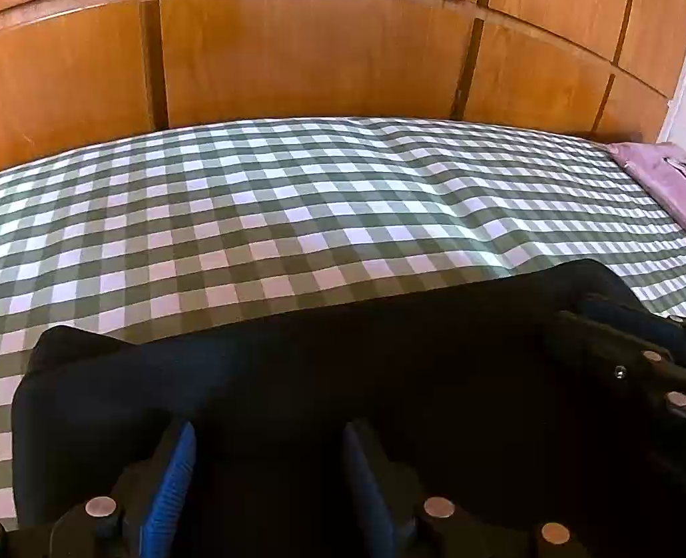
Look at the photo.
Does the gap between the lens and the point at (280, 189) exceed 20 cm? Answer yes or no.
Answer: Yes
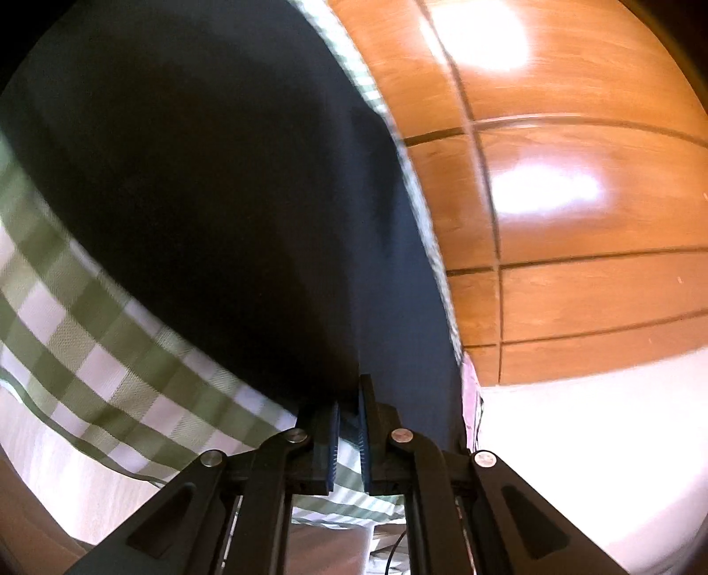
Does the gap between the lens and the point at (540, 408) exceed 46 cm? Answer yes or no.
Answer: Yes
